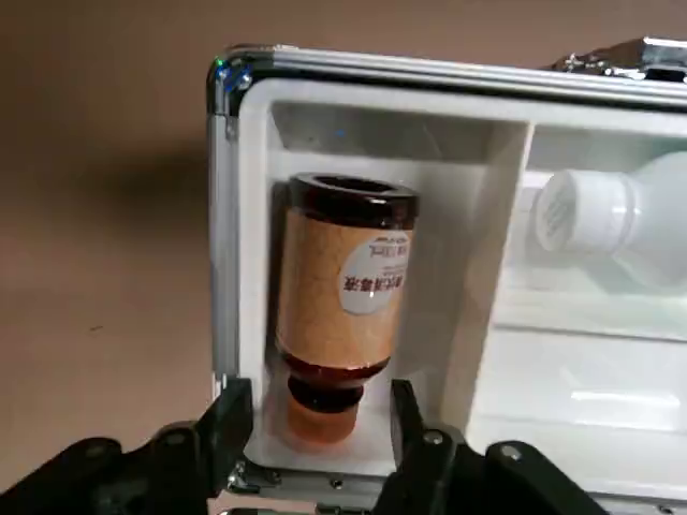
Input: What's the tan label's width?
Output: It measures about 0.040 meters.
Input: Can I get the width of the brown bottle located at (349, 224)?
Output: I'd put it at 0.041 meters.
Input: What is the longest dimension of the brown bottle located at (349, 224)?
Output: About 0.100 meters, I think.
